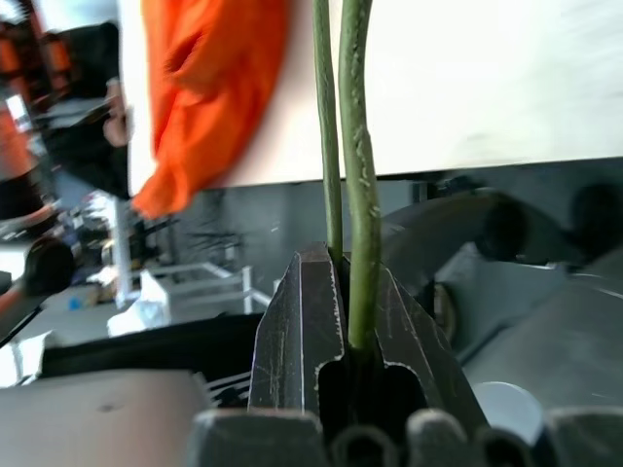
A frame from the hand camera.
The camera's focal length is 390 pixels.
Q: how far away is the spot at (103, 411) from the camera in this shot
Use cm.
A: about 23.5 cm
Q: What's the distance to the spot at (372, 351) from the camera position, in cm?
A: about 6.1 cm
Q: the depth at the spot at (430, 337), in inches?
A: about 2.5 in
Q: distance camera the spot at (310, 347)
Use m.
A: about 0.058 m
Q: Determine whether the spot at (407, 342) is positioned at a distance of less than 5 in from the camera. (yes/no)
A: yes
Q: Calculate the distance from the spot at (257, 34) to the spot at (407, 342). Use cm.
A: about 18.4 cm
